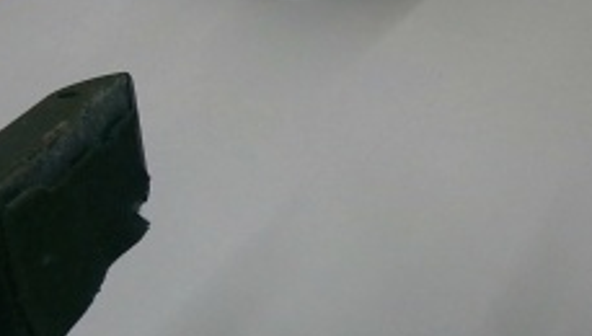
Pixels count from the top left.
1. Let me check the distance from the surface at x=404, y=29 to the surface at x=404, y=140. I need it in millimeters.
81 mm or so.
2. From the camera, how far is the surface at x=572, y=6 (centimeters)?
The surface at x=572, y=6 sits about 25.0 cm away.
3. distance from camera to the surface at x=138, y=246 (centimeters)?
That's 20.0 cm.
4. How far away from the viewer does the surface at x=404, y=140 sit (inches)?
8.2 in or so.
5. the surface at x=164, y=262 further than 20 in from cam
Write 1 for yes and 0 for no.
0
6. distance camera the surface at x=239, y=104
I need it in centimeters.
The depth is 24.9 cm.
